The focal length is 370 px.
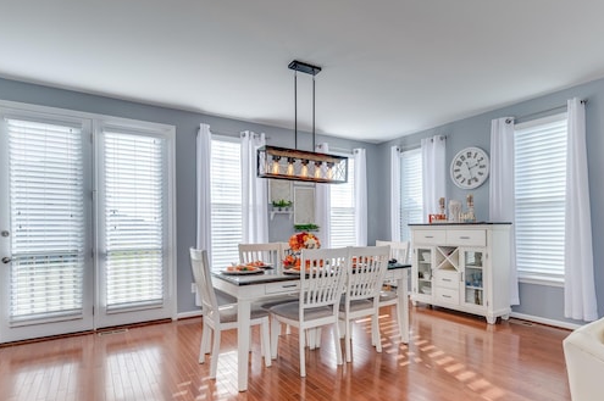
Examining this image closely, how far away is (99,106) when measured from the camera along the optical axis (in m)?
4.41

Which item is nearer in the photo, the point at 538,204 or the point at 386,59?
the point at 386,59

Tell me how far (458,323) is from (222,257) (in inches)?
124

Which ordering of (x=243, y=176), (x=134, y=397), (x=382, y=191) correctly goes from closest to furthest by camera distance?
(x=134, y=397) < (x=243, y=176) < (x=382, y=191)

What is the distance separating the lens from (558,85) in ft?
13.2

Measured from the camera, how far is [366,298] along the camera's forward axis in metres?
3.34

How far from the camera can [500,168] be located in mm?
4573

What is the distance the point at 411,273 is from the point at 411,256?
25cm

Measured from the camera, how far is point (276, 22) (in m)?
2.83

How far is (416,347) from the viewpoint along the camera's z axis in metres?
3.43

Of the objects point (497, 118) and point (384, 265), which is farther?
point (497, 118)

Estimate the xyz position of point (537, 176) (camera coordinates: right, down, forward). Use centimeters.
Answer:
(287, -29, 434)

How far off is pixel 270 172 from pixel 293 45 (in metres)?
1.08

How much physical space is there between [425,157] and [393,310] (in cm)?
236

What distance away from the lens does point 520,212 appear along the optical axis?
4.49 metres

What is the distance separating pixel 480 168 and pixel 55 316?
546 cm

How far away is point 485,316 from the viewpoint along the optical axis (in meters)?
4.29

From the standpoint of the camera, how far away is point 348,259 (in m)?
3.05

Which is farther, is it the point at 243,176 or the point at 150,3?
the point at 243,176

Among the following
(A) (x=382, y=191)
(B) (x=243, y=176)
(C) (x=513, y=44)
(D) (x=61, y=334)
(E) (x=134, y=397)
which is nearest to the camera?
(E) (x=134, y=397)

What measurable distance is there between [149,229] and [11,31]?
2336 mm

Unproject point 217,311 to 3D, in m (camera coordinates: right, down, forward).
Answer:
(-0.66, 0.89, 2.89)

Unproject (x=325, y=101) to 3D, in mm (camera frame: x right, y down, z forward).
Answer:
(296, -1204, 4574)
